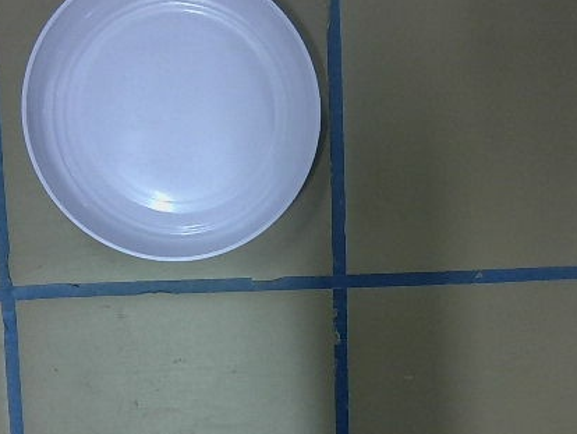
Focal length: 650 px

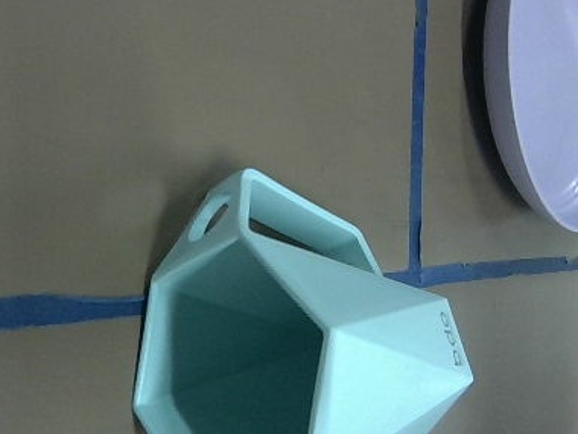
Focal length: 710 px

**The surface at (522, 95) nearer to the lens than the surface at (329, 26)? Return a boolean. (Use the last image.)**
False

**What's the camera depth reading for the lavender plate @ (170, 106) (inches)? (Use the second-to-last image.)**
It's about 18.0 inches away.

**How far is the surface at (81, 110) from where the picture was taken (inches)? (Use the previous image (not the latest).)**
Somewhere near 17.9 inches.

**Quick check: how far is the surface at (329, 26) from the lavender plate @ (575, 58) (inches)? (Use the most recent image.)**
About 9.3 inches.

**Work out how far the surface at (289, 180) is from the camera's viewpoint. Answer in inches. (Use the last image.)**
11.3 inches from the camera.

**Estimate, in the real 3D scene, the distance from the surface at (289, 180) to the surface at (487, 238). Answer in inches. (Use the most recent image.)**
The distance is about 6.5 inches.

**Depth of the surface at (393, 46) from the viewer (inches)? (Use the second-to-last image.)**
It's about 18.2 inches away.

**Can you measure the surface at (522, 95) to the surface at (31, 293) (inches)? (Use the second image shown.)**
Roughly 12.3 inches in a straight line.

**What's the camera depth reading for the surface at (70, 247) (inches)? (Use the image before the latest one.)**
The surface at (70, 247) sits about 18.5 inches away.

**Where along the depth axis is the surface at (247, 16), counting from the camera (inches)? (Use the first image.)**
Roughly 17.5 inches from the viewpoint.

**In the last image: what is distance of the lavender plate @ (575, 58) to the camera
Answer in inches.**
About 18.4 inches.

